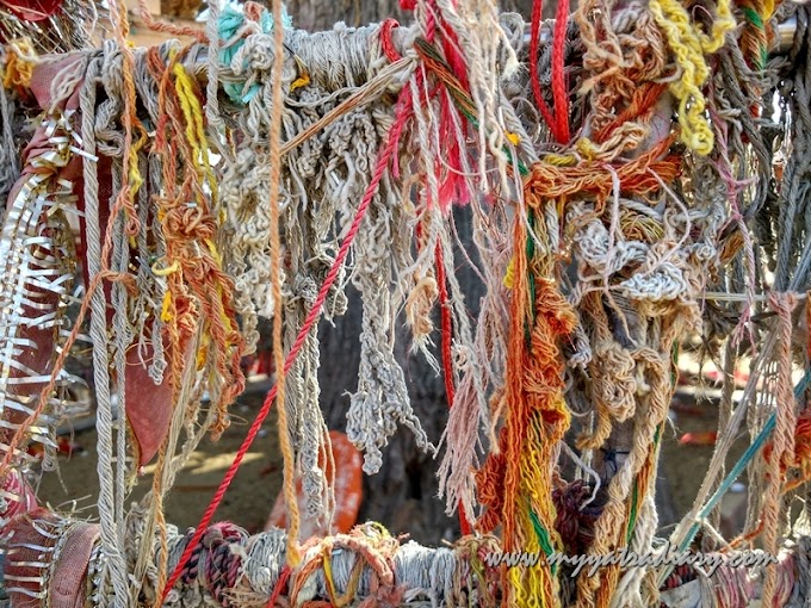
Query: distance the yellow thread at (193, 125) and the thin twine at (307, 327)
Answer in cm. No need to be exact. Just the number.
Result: 17
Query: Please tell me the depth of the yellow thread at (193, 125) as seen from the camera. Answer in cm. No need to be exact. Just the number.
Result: 82
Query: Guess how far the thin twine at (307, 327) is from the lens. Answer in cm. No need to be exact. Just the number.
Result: 78
